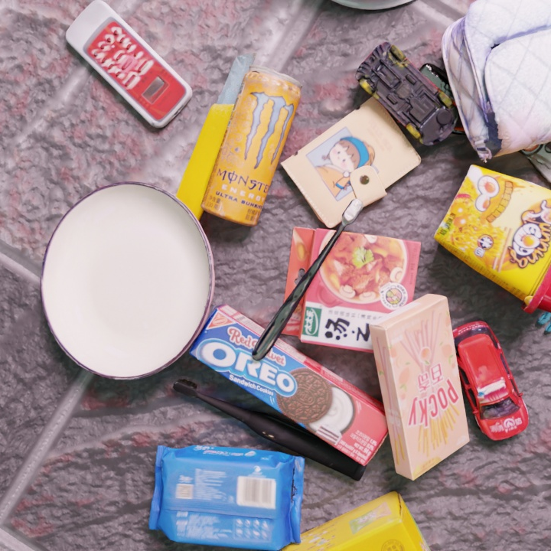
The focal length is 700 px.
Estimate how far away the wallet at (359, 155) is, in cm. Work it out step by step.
Edge pixels: (305, 199), (401, 129)
Physical size ≈ 11.7 cm
Size in pixels = sqrt((401 - 305)^2 + (199 - 129)^2) = 119 px
Distance from the camera = focal length * physical size / size in pixels = 700 * 11.7 / 119 = 68.8 cm
